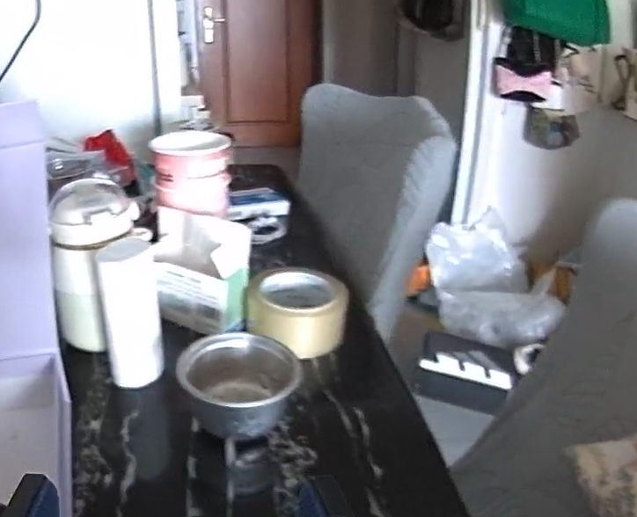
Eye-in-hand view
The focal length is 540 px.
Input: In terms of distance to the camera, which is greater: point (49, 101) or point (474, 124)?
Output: point (474, 124)
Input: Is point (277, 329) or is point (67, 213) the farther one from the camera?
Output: point (277, 329)
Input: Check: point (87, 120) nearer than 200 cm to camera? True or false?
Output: True
